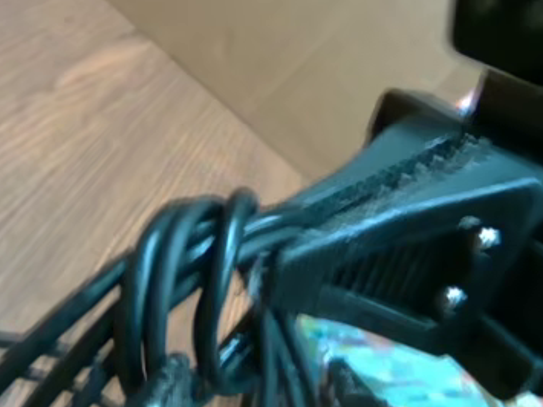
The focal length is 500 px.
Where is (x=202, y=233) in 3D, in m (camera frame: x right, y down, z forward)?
(-0.015, 0.007, 0.110)

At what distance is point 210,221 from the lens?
0.370ft

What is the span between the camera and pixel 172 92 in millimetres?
753

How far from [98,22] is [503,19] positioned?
702mm

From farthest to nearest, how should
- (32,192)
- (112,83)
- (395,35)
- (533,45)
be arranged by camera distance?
(395,35)
(112,83)
(32,192)
(533,45)

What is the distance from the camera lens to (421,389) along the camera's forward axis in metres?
1.139

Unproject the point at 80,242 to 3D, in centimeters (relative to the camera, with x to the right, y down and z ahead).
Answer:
(-19.0, 3.9, 49.0)

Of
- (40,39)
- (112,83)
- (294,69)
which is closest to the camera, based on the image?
(40,39)

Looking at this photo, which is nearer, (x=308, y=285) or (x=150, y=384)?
(x=150, y=384)

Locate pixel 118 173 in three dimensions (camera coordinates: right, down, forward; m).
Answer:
(-0.180, -0.035, 0.581)

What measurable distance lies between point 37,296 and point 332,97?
0.535 m

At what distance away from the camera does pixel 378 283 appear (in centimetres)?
13.7

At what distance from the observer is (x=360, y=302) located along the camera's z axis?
0.135 m

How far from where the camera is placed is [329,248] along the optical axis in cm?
12.1

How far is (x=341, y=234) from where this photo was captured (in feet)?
0.398

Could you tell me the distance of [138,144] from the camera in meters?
0.634

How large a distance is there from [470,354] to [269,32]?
26.75 inches

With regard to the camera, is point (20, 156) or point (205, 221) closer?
point (205, 221)

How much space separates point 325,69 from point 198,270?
70.7 cm

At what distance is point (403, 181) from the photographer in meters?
0.140

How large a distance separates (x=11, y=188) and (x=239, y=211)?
1.419 feet

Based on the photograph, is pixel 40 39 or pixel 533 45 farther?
pixel 40 39

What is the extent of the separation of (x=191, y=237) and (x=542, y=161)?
0.114 meters
